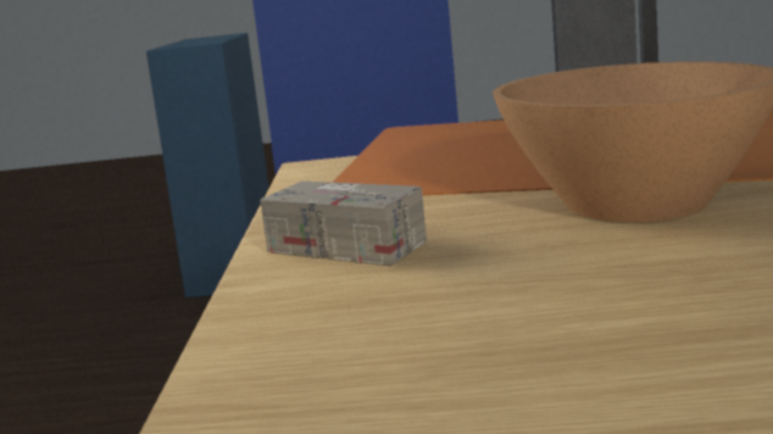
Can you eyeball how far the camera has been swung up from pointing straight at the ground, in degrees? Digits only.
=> 74
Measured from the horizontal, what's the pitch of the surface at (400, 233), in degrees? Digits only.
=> 90
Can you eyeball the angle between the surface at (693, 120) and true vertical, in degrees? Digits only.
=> 20
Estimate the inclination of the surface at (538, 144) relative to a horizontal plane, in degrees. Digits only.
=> 63
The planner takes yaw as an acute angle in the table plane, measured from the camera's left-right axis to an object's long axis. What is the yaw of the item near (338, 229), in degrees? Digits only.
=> 30
